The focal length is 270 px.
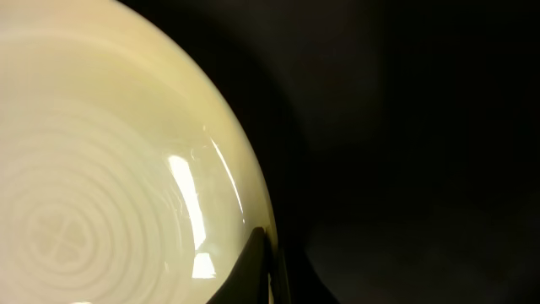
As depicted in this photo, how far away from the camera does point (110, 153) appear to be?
111mm

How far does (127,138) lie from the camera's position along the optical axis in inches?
4.31

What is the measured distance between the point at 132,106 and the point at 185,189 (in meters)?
0.04

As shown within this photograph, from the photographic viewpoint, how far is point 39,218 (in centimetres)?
11.7

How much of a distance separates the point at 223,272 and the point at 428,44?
12.1cm

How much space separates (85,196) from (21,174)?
0.03 m

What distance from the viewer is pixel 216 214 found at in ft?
0.36

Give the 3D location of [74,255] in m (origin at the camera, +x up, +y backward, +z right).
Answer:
(-0.046, -0.118, -0.084)

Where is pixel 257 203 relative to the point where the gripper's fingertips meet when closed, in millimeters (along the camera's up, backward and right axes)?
(14, -14, -4)

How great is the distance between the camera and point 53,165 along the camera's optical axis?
0.11m

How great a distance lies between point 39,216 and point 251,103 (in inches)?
4.08

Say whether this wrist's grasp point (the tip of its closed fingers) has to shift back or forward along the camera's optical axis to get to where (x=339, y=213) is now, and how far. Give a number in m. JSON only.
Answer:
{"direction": "forward", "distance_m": 0.019}

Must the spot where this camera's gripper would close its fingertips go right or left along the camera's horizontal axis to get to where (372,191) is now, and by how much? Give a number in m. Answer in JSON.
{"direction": "right", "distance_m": 0.043}

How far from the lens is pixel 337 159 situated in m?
0.11

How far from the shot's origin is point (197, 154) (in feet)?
0.36

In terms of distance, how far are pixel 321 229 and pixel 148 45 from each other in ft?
0.33

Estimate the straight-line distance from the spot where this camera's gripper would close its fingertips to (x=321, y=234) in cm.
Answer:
3.1

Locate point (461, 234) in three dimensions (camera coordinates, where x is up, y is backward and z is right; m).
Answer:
(-0.035, -0.114, 0.082)

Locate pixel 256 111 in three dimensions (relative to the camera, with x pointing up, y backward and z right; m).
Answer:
(0.016, -0.108, -0.004)

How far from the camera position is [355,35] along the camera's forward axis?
10.3cm

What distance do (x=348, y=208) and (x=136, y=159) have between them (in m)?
0.09

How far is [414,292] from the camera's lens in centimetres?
11.9
